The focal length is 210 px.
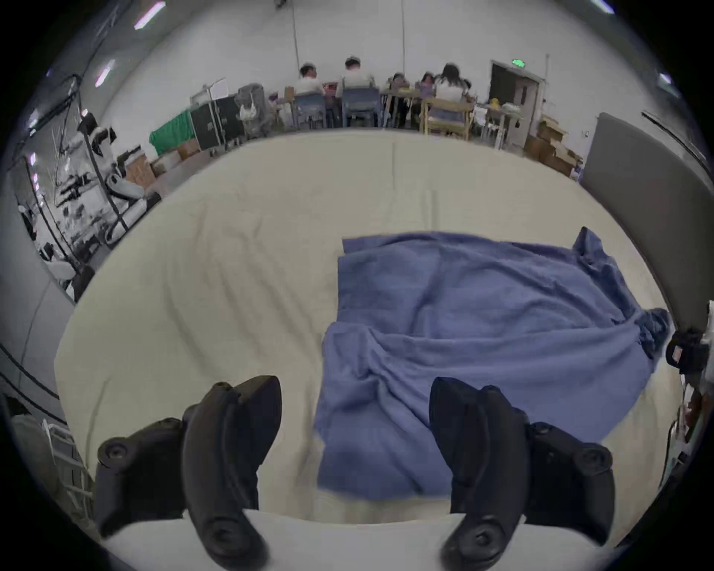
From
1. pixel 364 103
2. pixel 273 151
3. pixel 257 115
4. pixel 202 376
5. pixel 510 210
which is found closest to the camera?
pixel 202 376

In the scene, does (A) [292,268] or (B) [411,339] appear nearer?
(B) [411,339]

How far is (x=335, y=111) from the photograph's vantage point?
2.61 metres

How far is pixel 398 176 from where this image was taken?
16.91 inches

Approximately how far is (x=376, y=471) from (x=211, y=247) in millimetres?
387

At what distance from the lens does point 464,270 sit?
0.23 meters

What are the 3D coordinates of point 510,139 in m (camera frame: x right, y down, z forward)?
(4.587, -4.423, 4.214)

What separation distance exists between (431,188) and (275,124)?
3.76m

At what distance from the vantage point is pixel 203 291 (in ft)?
0.80

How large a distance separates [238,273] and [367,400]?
0.750ft

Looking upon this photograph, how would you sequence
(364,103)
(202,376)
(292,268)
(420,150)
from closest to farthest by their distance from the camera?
(202,376), (292,268), (420,150), (364,103)

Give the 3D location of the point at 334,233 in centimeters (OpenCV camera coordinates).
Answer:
(-3.4, -7.8, 30.0)

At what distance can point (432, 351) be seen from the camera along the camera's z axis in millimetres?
179

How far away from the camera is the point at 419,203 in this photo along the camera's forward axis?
35.0 cm

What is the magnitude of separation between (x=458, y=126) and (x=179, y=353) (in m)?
2.94

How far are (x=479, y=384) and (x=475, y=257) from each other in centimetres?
14.8

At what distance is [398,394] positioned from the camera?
0.524 ft

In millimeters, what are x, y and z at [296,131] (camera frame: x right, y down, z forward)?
(-1043, -2701, 2932)

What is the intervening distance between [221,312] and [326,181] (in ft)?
1.14

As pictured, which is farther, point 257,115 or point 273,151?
point 257,115

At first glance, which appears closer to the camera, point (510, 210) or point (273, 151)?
point (510, 210)

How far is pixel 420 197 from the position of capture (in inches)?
14.36

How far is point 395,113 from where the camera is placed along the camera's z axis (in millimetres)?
2996
